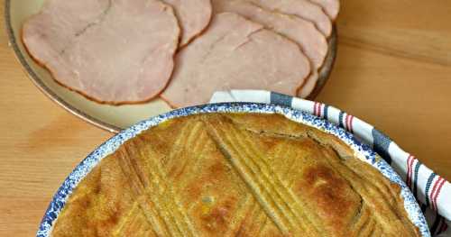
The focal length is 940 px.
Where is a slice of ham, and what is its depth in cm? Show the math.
Location: (235, 61)
Endpoints: (174, 72), (300, 52)
Span in pixels = √((300 - 174)² + (72 - 52)²) = 128 px
Actual span ≈ 9.3 cm
Distance = focal length × actual span / span in pixels = 940 × 9.3 / 128 = 68.3 cm
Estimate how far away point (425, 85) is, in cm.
70.0
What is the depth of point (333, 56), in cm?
69.9
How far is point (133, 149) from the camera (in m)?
0.54
